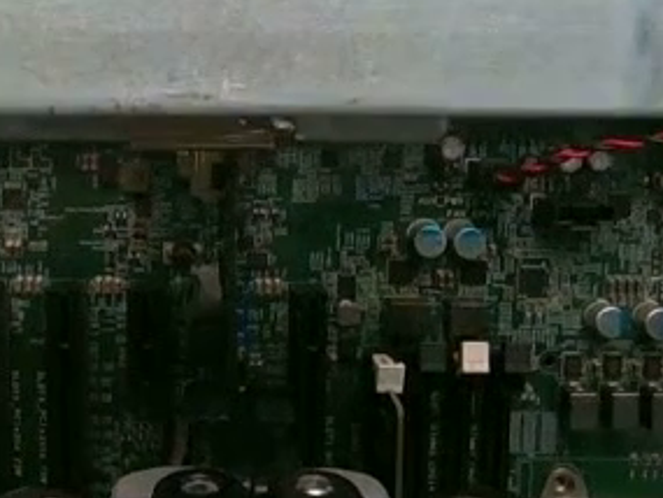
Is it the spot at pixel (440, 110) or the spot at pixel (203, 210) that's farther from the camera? the spot at pixel (203, 210)
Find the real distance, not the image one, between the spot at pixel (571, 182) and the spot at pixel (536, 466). Straight line: 74 mm.
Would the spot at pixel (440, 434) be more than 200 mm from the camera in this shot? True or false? True.
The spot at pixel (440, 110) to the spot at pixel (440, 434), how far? approx 173 mm
